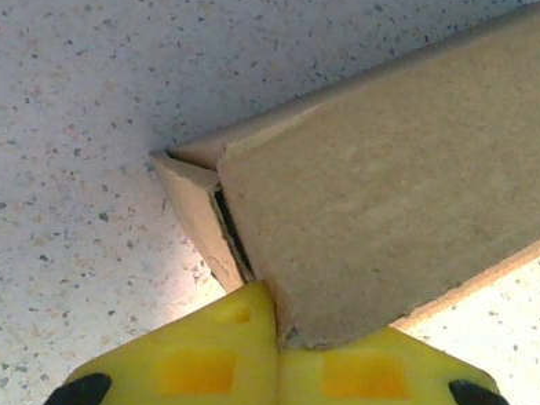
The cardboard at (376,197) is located 3 cm from the end effector's fingertips.
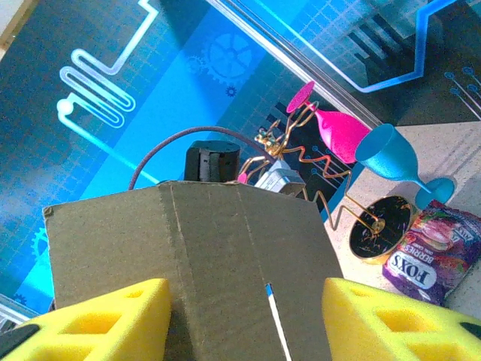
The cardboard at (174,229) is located 3 cm from the end effector's fingertips.
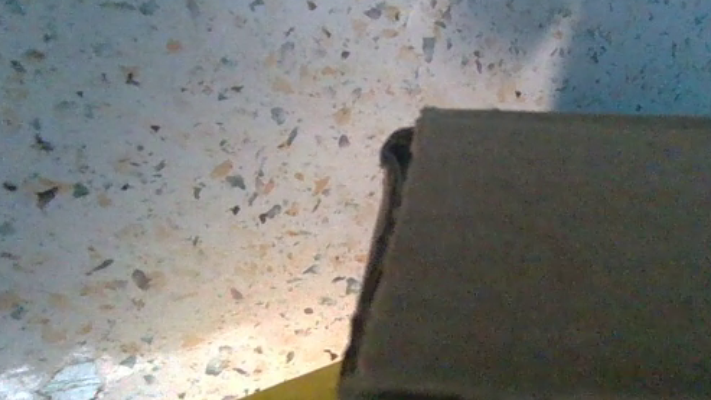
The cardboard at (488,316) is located 5 cm from the end effector's fingertips.
